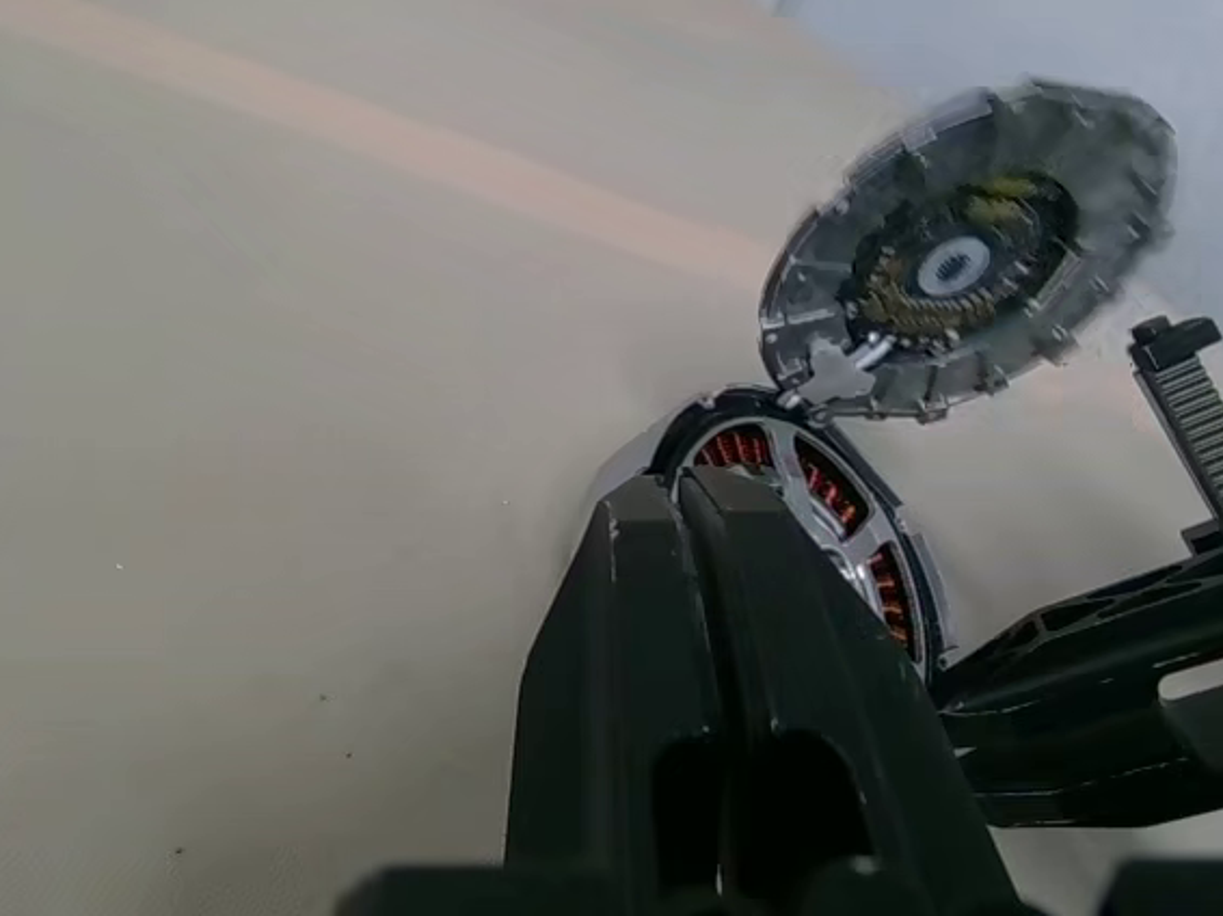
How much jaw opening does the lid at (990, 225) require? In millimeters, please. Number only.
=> 81
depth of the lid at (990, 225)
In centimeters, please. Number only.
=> 16.5
